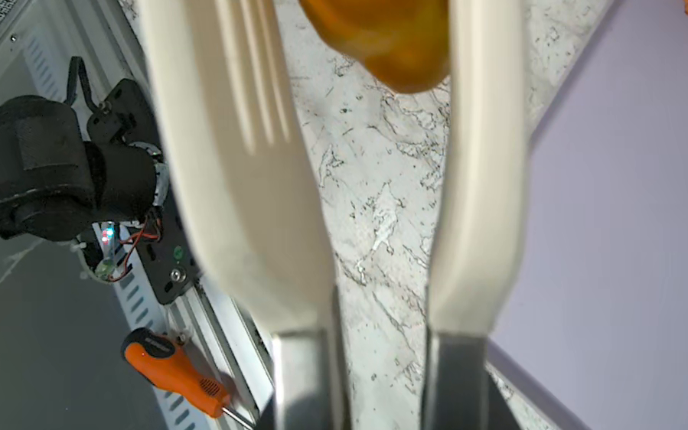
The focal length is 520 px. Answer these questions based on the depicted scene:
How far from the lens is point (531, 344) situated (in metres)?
0.328

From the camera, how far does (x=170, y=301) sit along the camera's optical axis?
47.3 centimetres

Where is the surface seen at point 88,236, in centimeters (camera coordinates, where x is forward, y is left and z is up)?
(53.7, 24.4, -1.4)

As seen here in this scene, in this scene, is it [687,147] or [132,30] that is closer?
[687,147]

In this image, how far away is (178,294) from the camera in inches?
18.49

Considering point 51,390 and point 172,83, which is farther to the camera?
point 51,390

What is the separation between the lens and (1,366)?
596 mm

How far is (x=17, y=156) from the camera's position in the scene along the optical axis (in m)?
0.363

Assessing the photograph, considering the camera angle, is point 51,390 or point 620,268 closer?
point 620,268

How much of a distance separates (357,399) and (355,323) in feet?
0.156

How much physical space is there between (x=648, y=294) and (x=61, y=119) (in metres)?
0.399

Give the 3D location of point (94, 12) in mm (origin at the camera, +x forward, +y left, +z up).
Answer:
(546, 264, 204)

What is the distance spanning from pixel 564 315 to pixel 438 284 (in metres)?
0.284

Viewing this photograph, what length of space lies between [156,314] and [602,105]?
0.397m

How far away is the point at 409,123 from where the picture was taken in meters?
0.369

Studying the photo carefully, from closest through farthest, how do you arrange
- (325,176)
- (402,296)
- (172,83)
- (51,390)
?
1. (172,83)
2. (402,296)
3. (325,176)
4. (51,390)

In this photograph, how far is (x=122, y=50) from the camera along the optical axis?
0.523 meters

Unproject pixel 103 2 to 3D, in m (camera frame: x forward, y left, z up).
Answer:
(0.540, 0.253, 0.212)

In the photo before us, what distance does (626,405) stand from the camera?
0.302 metres

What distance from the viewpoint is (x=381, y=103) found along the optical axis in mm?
380

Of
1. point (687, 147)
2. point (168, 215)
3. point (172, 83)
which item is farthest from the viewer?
point (168, 215)
